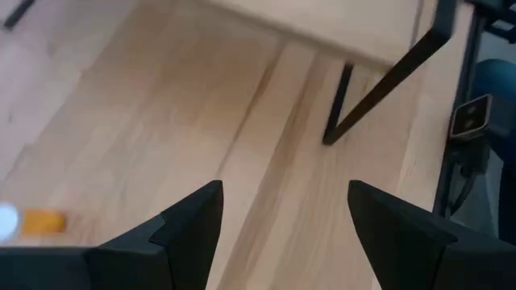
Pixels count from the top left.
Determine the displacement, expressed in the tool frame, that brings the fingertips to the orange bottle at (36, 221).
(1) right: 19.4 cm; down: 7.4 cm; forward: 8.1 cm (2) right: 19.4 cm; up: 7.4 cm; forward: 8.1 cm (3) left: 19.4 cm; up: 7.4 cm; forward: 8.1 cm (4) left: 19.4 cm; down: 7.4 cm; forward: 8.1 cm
4
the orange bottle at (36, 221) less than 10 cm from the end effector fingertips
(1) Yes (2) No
2
